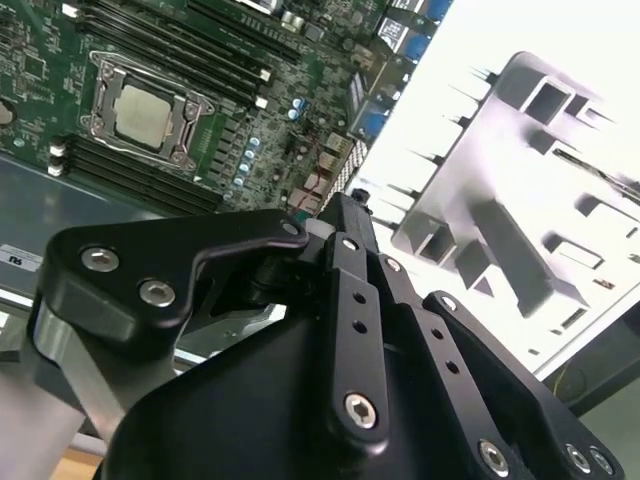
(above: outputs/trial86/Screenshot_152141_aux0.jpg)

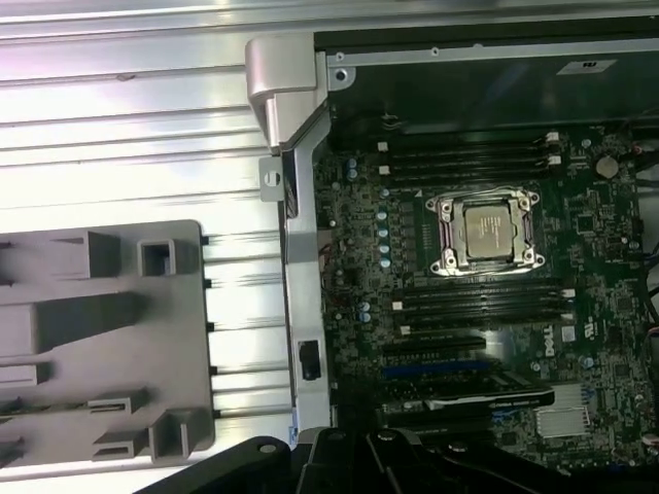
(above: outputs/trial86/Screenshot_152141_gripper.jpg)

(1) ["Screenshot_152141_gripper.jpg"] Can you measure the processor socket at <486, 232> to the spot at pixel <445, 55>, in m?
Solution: approx. 0.181 metres
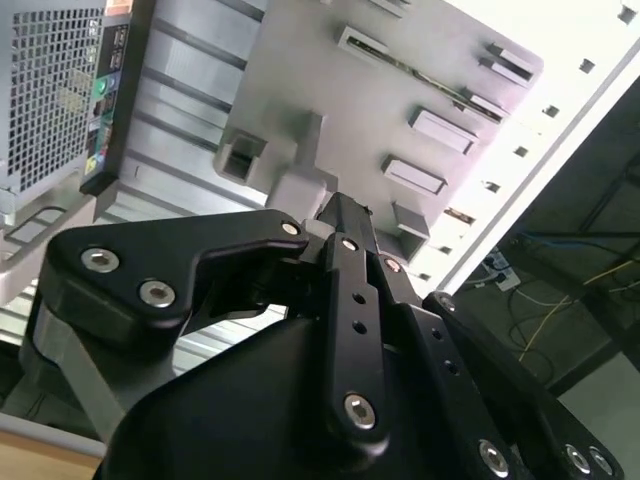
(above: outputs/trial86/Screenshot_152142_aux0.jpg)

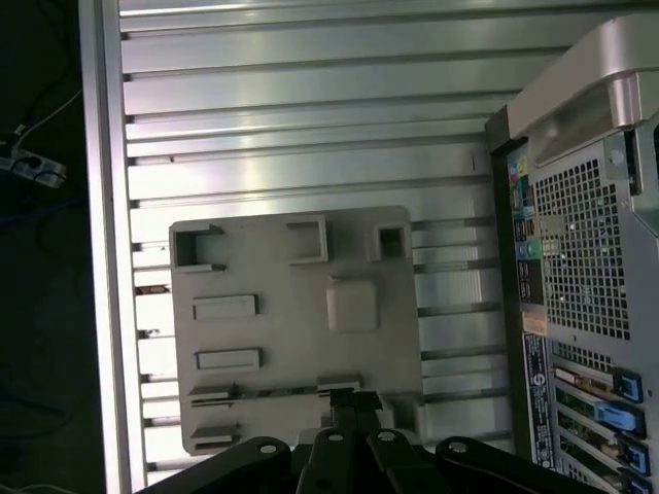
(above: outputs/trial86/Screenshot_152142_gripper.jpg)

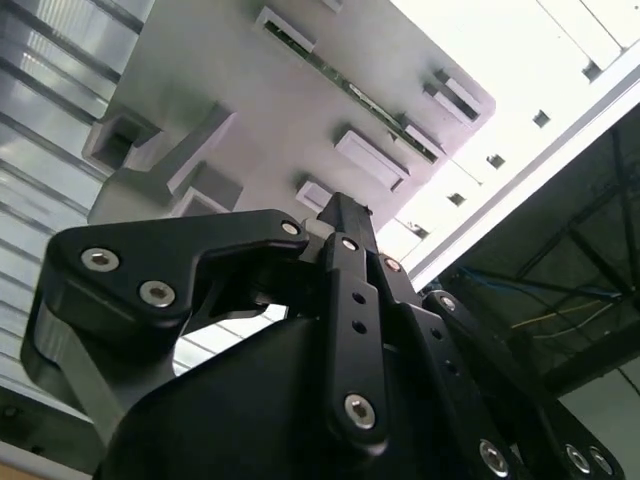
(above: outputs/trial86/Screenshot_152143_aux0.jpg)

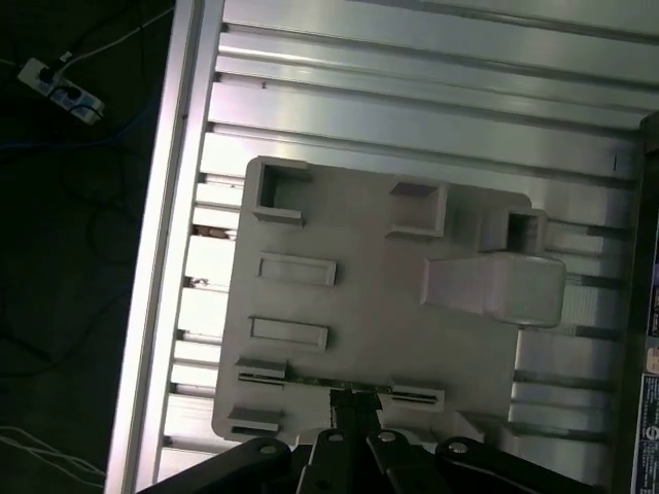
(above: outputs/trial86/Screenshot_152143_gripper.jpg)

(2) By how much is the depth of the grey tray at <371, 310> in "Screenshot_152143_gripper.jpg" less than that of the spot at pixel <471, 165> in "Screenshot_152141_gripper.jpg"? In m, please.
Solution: 0.061 metres
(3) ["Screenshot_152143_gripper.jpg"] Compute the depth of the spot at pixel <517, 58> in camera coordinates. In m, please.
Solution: approx. 0.318 metres
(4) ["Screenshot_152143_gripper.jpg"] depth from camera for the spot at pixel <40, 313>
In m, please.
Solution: approx. 1.103 metres
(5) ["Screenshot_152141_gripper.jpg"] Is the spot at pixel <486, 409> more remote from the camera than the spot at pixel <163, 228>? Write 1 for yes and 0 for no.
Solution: 0
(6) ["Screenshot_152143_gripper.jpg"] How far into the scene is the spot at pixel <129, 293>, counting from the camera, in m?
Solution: approx. 1.111 metres
